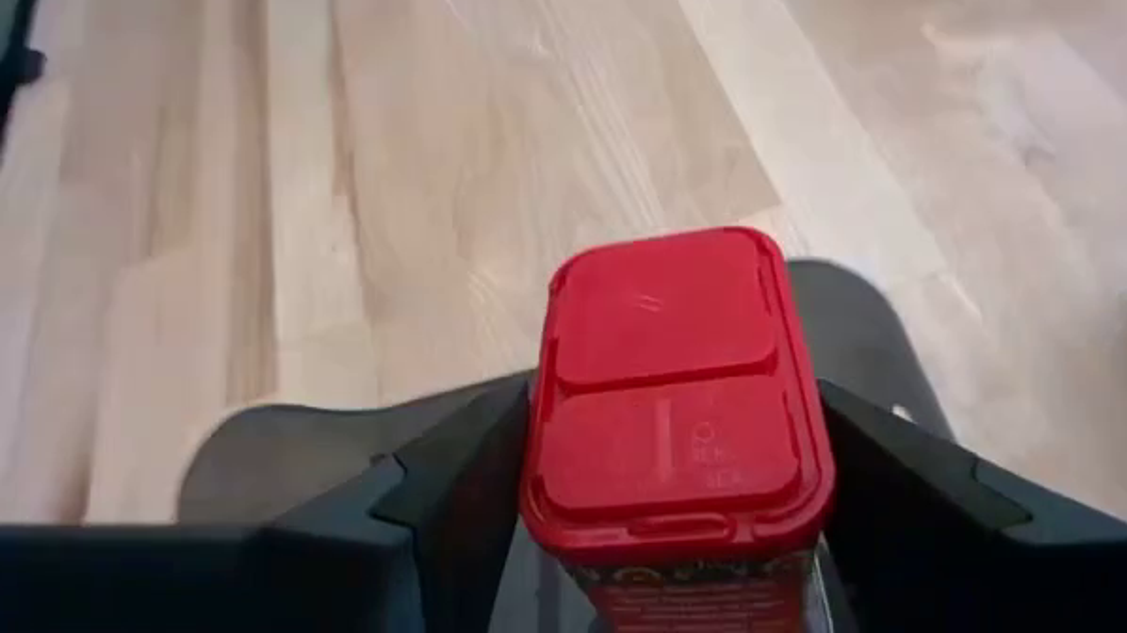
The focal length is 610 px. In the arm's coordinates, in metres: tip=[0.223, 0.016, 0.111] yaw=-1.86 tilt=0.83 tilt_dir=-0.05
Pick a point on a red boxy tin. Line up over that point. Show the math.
Red boxy tin: pixel (675, 492)
Spot straight below the gripper: (665, 402)
Gap right in the picture ≈ 0.005 m
Gap up in the picture ≈ -0.018 m
Picture right, in the arm's axes = (cos(yaw), sin(yaw)) = (cos(-1.86), sin(-1.86)) = (-0.285, -0.958)
Picture up, in the arm's axes = (-sin(yaw), cos(yaw)) = (0.958, -0.285)
Move = gap right × picture right + gap up × picture up = 0.005 × (-0.285, -0.958) + (-0.018) × (0.958, -0.285) = (-0.019, 0.000) m
New position = tip + move = (0.223, 0.016) + (-0.019, 0.000) = (0.204, 0.016) m
Length of the move = √((-0.019)² + 0.000²) = 0.019 m
Already lined up (within 0.02 m)? 0.019 < 0.02, so yes
